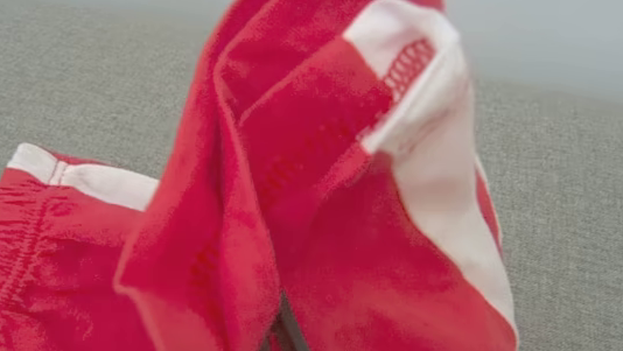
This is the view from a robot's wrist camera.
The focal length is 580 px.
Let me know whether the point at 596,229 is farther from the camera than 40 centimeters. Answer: no
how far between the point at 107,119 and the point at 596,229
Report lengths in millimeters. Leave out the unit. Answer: 212
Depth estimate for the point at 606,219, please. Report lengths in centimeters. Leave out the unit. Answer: 23.4
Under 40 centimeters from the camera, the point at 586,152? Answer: yes
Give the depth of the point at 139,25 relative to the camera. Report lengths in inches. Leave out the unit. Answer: 12.8
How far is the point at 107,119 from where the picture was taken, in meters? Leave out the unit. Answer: 0.262
